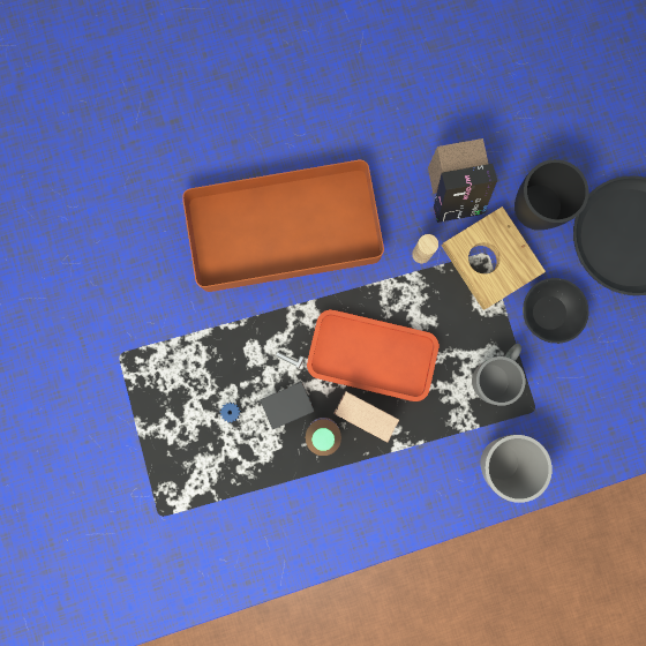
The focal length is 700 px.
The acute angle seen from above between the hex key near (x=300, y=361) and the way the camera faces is 62 degrees.
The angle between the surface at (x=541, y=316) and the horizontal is 1 degree.
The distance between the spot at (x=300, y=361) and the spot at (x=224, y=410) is 0.138 m.
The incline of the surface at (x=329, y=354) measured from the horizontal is 0 degrees.
